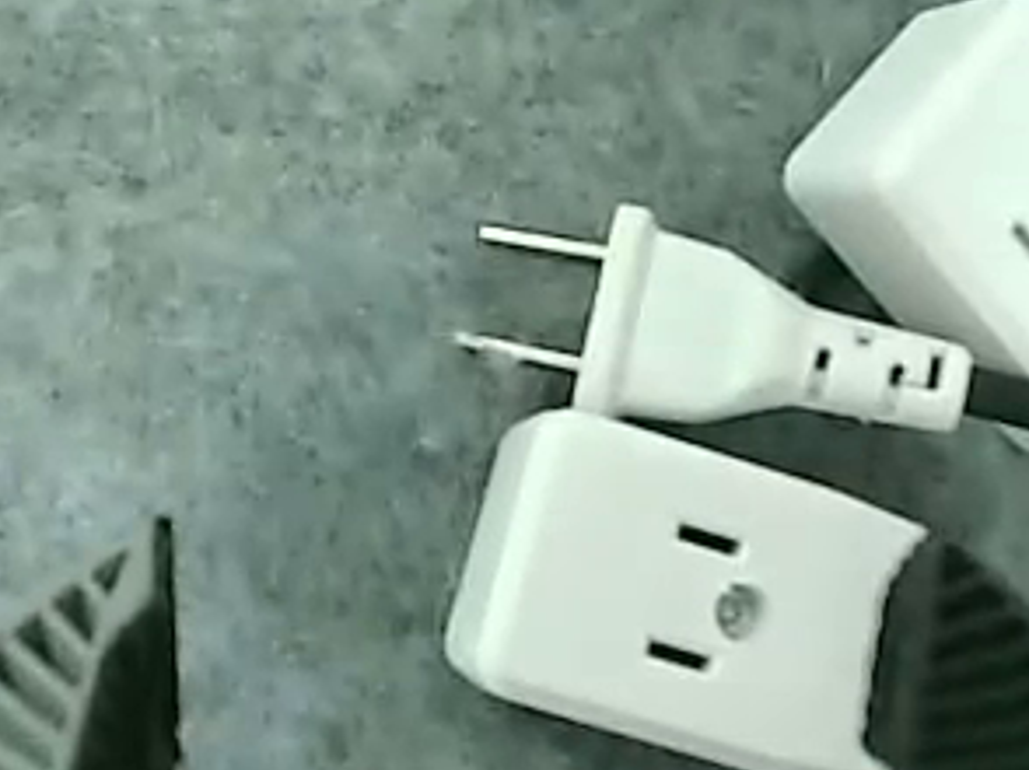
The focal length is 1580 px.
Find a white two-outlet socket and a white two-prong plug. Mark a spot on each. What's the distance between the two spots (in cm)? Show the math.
White two-outlet socket: pixel (992, 176), depth ≈ 16.3 cm
White two-prong plug: pixel (694, 341), depth ≈ 16.6 cm
Difference across the image ≈ 3.4 cm
Depth difference = 16.6 - 16.3 = 0.3 cm
Straight-line distance = √(difference across the image² + depth difference²) = √(3.4² + 0.3²) = 3.4 cm
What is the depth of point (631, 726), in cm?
15.7
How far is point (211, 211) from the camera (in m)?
0.18
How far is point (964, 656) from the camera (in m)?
0.10
